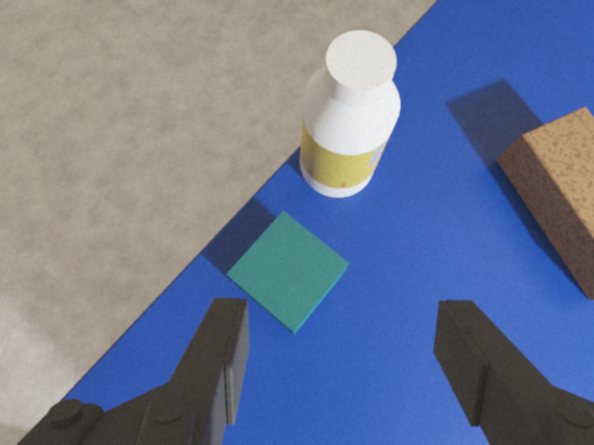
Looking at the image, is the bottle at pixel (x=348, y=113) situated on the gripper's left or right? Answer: Right.
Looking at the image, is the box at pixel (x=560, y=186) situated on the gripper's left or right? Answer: Right.
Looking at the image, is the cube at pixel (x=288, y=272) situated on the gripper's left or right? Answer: Left.
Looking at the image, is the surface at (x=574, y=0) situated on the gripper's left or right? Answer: Right.
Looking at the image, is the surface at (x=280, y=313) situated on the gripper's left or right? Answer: Left.
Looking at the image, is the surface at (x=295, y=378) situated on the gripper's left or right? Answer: Left.
